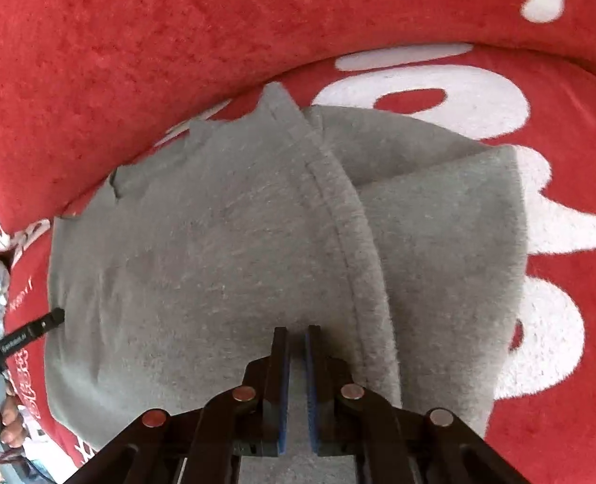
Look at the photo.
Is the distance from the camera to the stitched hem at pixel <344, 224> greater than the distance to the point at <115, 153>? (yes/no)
No
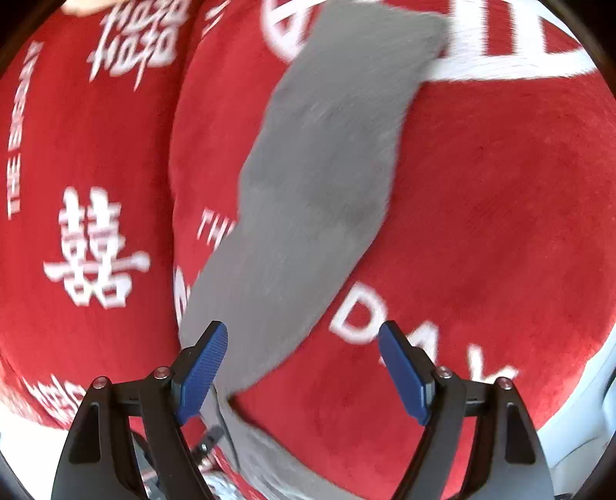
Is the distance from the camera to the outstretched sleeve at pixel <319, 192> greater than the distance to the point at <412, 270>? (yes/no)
Yes
